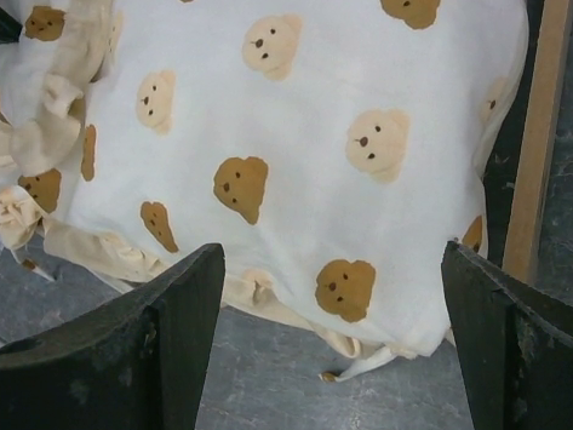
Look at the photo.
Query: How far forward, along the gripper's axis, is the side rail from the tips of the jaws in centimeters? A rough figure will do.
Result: 11 cm
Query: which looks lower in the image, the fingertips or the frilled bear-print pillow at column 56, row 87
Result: the fingertips
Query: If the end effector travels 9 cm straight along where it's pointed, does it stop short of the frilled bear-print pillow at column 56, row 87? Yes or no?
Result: yes
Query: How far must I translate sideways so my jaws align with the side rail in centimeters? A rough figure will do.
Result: 11 cm to the right
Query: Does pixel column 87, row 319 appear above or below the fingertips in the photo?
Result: below
